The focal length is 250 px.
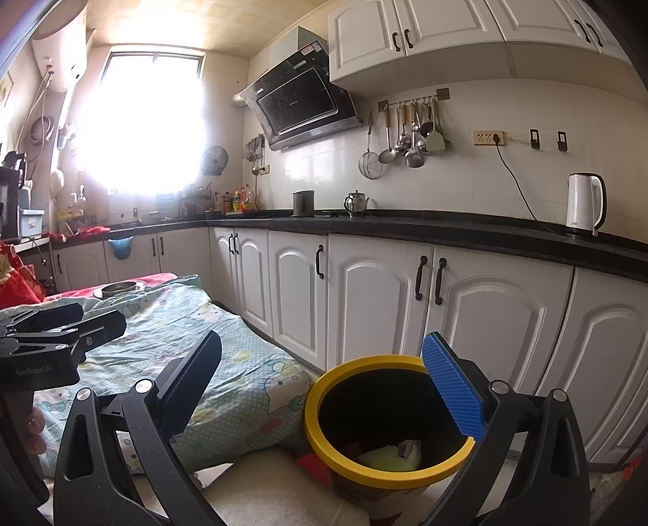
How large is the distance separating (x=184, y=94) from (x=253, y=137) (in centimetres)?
95.1

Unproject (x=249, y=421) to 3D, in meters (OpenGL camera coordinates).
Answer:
(-0.089, -0.190, -0.252)

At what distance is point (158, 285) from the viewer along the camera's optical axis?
638mm

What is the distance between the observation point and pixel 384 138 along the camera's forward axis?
1.239 metres

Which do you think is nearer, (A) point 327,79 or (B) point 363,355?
(B) point 363,355

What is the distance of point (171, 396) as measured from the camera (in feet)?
0.215

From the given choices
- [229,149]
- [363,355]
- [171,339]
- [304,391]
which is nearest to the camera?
[304,391]

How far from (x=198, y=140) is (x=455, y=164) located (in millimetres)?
2240

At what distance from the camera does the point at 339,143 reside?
1466 millimetres

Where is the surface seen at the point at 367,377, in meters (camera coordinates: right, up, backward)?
(0.085, -0.208, -0.423)

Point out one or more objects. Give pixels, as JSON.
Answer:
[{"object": "pale cushion", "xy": [275, 486]}, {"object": "white kettle", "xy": [585, 204]}]

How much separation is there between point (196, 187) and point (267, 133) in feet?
2.778

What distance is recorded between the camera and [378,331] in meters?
0.796

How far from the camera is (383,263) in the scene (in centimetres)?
74.4

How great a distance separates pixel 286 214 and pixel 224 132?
144.0 centimetres

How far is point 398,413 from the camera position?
42.7 cm

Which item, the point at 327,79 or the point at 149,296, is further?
the point at 327,79

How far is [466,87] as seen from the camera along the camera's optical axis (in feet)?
2.734
